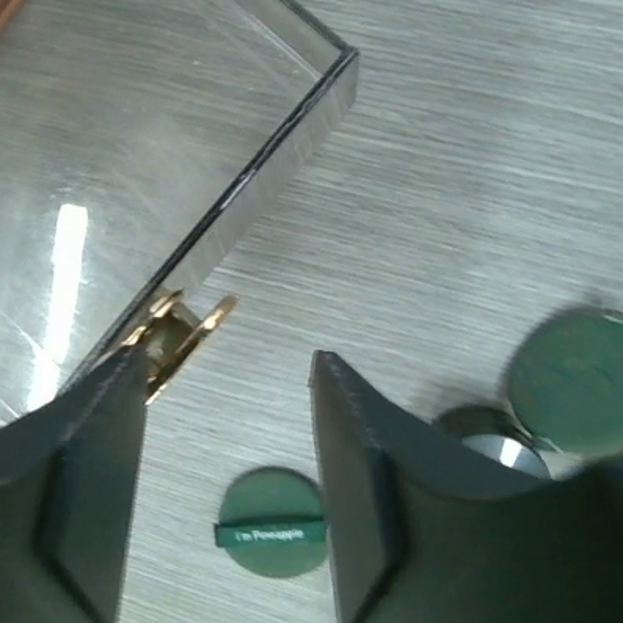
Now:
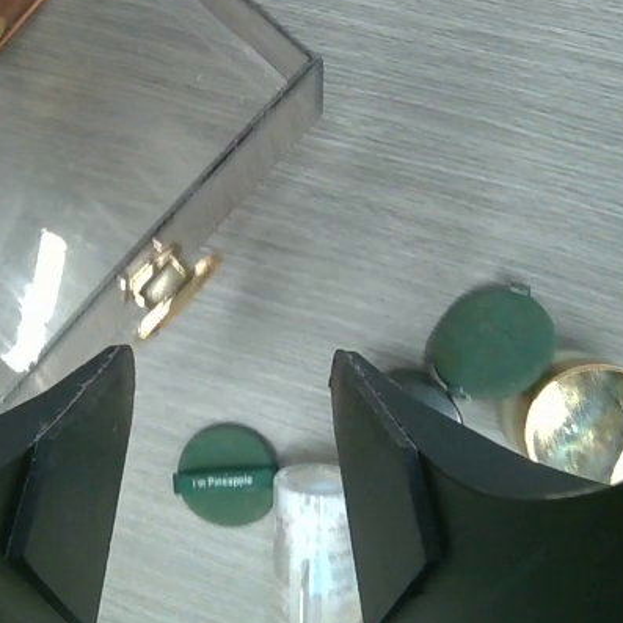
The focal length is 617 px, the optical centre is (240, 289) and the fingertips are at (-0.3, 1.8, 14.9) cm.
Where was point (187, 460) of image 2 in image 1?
[229, 509]
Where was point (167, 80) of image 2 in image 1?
[180, 76]
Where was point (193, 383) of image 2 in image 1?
[231, 424]
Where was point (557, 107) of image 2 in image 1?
out of view
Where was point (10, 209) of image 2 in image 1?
[8, 233]
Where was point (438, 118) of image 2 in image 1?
[514, 110]
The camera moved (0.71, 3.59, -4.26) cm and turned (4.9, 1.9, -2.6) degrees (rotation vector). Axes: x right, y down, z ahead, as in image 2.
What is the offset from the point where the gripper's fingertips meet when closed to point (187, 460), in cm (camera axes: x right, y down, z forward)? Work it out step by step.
Match in image 1: (229, 509)
Lens distortion: small
With the camera's turn undone = (229, 509) rotated by (-4.9, -1.9, 2.6) degrees = (196, 570)
Parallax in y = 570 − 460 = 110 px
Pixels from centre = 570 − 289 = 281 px
Depth = (focal length × move down − pixels from centre × move ahead) ÷ parallax = (617 × 3.59 − 281 × (-4.26)) ÷ 110 = (2215.03 − (-1197.06)) ÷ 110 = 3412.09 ÷ 110 = 31.0 cm
Right of the camera = (x − centre x) × depth ÷ focal length = (187 − 240) × 31.0 ÷ 617 = -2.7 cm
Down from the camera = (y − centre y) × depth ÷ focal length = (460 − 289) × 31.0 ÷ 617 = 8.6 cm
Offset = (right, down, depth) − fingertips = (-2.7, 8.6, 31.0) − (-0.3, 1.8, 14.9) = (-2.4, 6.8, 16.1) cm
Would closing now pinch that exact spot? no
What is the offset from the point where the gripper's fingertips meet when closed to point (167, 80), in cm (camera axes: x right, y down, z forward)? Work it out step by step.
Match in image 1: (180, 76)
Lens distortion: small
With the camera's turn undone = (180, 76) rotated by (-4.9, -1.9, 2.6) degrees = (169, 130)
Parallax in y = 130 − 80 = 50 px
Pixels from centre = 130 − 289 = -159 px
Depth = (focal length × move down − pixels from centre × move ahead) ÷ parallax = (617 × 3.59 − (-159) × (-4.26)) ÷ 50 = (2215.03 − 677.34) ÷ 50 = 1537.69 ÷ 50 = 30.8 cm
Right of the camera = (x − centre x) × depth ÷ focal length = (167 − 240) × 30.8 ÷ 617 = -3.6 cm
Down from the camera = (y − centre y) × depth ÷ focal length = (80 − 289) × 30.8 ÷ 617 = -10.4 cm
Offset = (right, down, depth) − fingertips = (-3.6, -10.4, 30.8) − (-0.3, 1.8, 14.9) = (-3.3, -12.2, 15.9) cm
Would closing now pinch that exact spot? no
